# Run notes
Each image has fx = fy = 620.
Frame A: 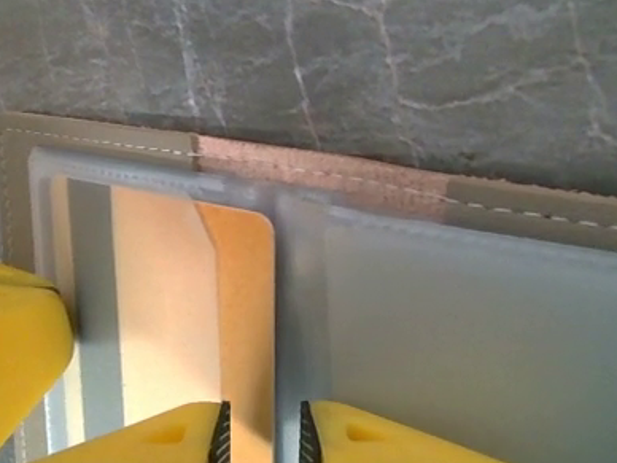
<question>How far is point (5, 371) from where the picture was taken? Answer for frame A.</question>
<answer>Approximately 10.6 centimetres.</answer>
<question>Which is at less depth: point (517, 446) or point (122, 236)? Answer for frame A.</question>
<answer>It looks like point (517, 446) is nearer.</answer>
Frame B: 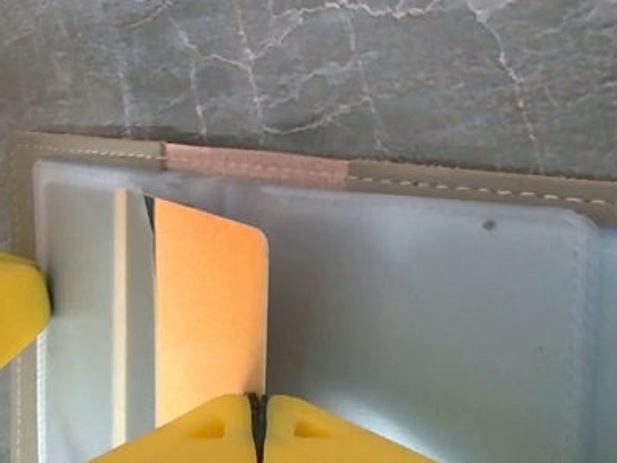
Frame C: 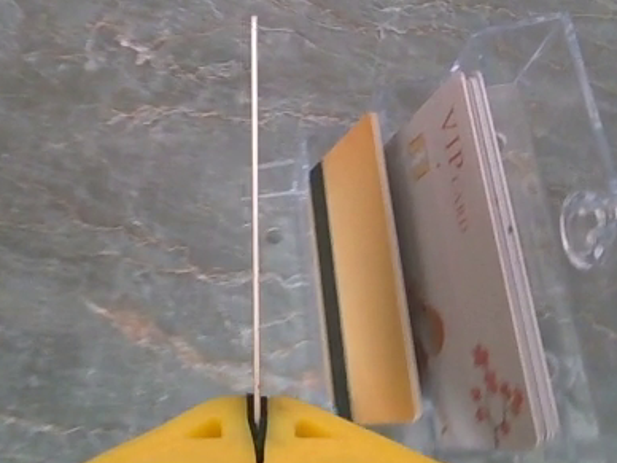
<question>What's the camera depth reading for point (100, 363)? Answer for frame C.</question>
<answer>Maybe 24.3 centimetres.</answer>
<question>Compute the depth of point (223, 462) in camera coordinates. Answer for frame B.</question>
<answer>Depth: 7.2 centimetres.</answer>
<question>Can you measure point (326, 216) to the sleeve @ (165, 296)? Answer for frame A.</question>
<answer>roughly 3.9 centimetres</answer>
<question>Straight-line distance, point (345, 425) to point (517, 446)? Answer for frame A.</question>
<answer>Around 2.2 centimetres, point to point.</answer>
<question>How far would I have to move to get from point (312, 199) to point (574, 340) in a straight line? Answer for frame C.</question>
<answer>Roughly 10.4 centimetres in a straight line.</answer>
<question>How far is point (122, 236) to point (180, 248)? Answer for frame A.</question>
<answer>I'd say 1.6 centimetres.</answer>
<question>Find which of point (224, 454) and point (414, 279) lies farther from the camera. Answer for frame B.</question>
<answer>I'd go with point (414, 279).</answer>
